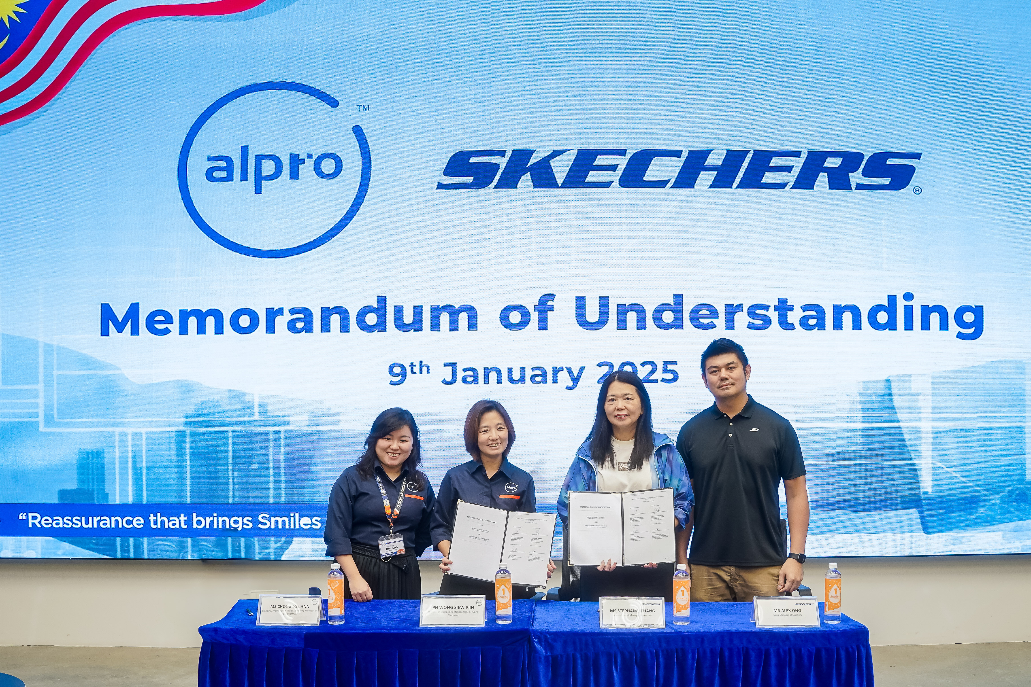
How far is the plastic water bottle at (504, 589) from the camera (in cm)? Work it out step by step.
Endpoints: (502, 562), (503, 624)
Actual size ≈ 18.8 cm
Size in pixels = sqrt((503 - 502)^2 + (624 - 562)^2) = 62 px
Focal length ≈ 800 px
Depth = focal length * actual size / size in pixels = 800 * 18.8 / 62 = 242.6 cm
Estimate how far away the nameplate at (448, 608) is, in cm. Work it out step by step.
Endpoints: (420, 610), (485, 610)
Actual size ≈ 19.4 cm
Size in pixels = 485 - 420 = 65 px
Depth = focal length * actual size / size in pixels = 800 * 19.4 / 65 = 238.8 cm
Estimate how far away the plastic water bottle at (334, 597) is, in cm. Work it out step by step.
Endpoints: (336, 562), (336, 624)
Actual size ≈ 19.0 cm
Size in pixels = 624 - 562 = 62 px
Depth = focal length * actual size / size in pixels = 800 * 19.0 / 62 = 245.2 cm
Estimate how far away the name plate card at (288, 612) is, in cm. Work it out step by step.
Endpoints: (257, 609), (321, 610)
Actual size ≈ 19.1 cm
Size in pixels = sqrt((321 - 257)^2 + (610 - 609)^2) = 64 px
Depth = focal length * actual size / size in pixels = 800 * 19.1 / 64 = 238.8 cm
